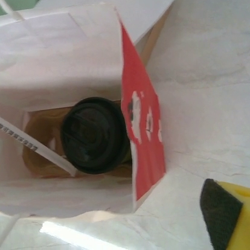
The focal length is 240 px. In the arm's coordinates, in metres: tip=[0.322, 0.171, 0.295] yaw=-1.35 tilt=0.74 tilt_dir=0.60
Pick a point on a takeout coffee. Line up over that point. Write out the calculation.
Takeout coffee: pixel (95, 135)
Spot straight below the gripper: (157, 167)
Error right in the image ~ -0.052 m
Error up in the image ~ 0.038 m
Image right, in the arm's axes = (cos(yaw), sin(yaw)) = (cos(-1.35), sin(-1.35)) = (0.219, -0.976)
Image up, in the arm's axes = (-sin(yaw), cos(yaw)) = (0.976, 0.219)
Move = error right * image right + error up * image up = -0.052 * (0.219, -0.976) + 0.038 * (0.976, 0.219) = (0.026, 0.059) m
Target = tip + move = (0.322, 0.171) + (0.026, 0.059) = (0.348, 0.230) m
Length of the move = sqrt(0.026**2 + 0.059**2) = 0.064 m
Already lined up (within 0.02 m)? 0.064 >= 0.02, so no
